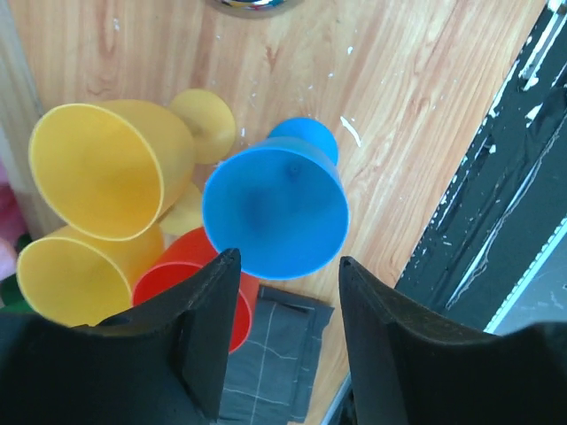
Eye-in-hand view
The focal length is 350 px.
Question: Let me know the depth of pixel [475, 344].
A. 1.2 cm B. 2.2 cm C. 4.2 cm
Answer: C.

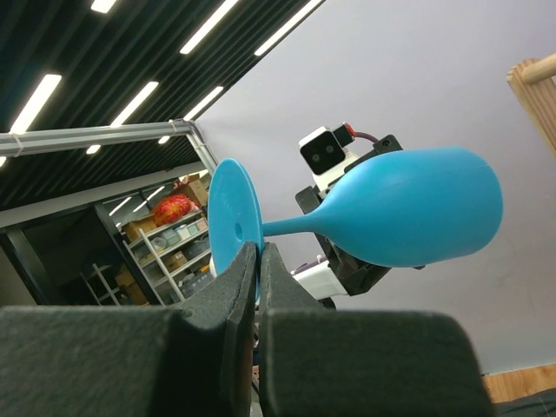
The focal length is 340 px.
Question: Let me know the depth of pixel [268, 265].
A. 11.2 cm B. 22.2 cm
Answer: A.

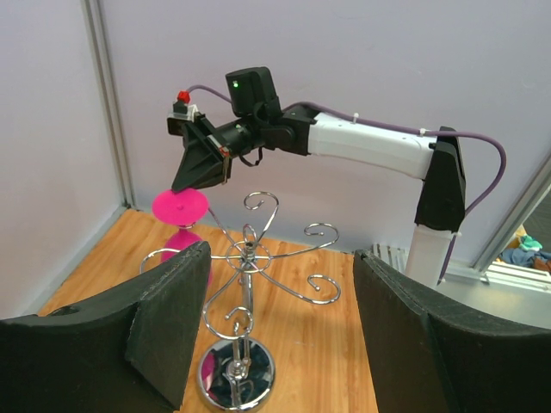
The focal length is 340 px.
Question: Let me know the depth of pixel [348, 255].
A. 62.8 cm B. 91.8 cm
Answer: B.

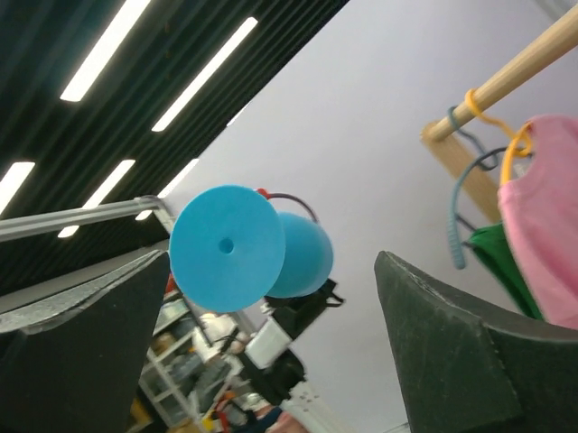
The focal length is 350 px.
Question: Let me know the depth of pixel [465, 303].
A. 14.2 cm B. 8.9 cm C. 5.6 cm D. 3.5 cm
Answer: B.

